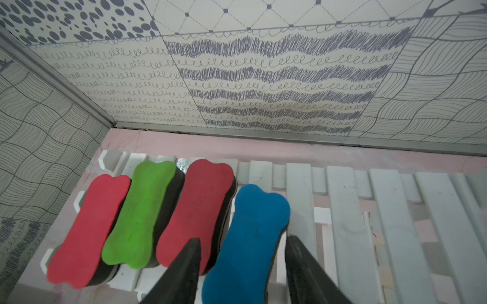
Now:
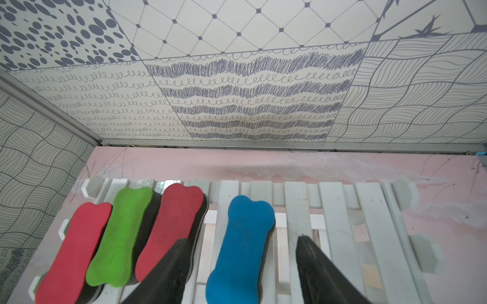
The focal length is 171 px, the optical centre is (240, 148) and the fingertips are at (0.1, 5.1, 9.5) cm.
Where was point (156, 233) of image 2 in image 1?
[179, 213]
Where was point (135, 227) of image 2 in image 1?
[156, 203]
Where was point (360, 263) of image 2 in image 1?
[426, 267]
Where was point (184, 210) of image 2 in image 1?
[212, 189]
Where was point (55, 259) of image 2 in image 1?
[70, 232]
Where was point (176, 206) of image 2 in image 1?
[203, 184]
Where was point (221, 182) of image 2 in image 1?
[251, 163]
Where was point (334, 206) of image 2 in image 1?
[391, 197]
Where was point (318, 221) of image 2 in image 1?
[370, 214]
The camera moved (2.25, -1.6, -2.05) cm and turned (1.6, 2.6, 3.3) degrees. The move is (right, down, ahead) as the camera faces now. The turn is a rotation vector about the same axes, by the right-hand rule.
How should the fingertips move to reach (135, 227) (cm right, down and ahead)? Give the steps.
In image 1: (156, 203)
Lens distortion: small
Corrected for the turn = (156, 203) rotated by (-1.6, -2.6, -3.3) degrees = (149, 215)
Disparity in x = 149 - 135 = 14 px
Pixels from centre = 149 - 240 = -91 px
Depth = (focal length × move right - pixels from centre × move ahead) / disparity = (171 × 2.25 - (-91) × (-2.05)) / 14 = (384.75 - 186.55) / 14 = 198.2 / 14 = 14.2 cm
Right of the camera ≈ -8.9 cm
Down from the camera ≈ 6.1 cm
Offset = (right, down, depth) - fingertips = (-8.9, 6.1, 14.2) - (0.1, 5.1, 9.5) = (-9.0, 1.0, 4.7) cm
Between the fingers? no
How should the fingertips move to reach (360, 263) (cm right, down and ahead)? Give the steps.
In image 1: (426, 267)
Lens distortion: small
Corrected for the turn = (426, 267) rotated by (-1.6, -2.6, -3.3) degrees = (419, 258)
Disparity in x = 419 - 360 = 59 px
Pixels from centre = 419 - 240 = 179 px
Depth = (focal length × move right - pixels from centre × move ahead) / disparity = (171 × 2.25 - 179 × (-2.05)) / 59 = (384.75 - (-366.95)) / 59 = 751.7 / 59 = 12.7 cm
Right of the camera ≈ 8.9 cm
Down from the camera ≈ 8.0 cm
Offset = (right, down, depth) - fingertips = (8.9, 8.0, 12.7) - (0.1, 5.1, 9.5) = (8.8, 2.9, 3.2) cm
Between the fingers? no
